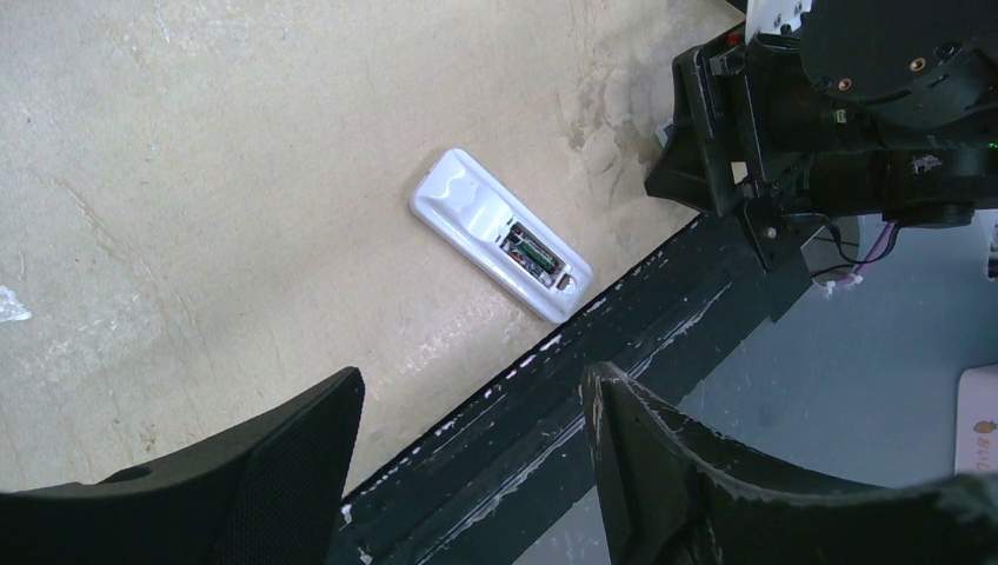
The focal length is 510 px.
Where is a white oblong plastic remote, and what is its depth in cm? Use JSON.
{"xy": [463, 200], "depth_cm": 30.1}
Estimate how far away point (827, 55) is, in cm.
19.3
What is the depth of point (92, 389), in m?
0.244
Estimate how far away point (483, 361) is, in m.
0.334
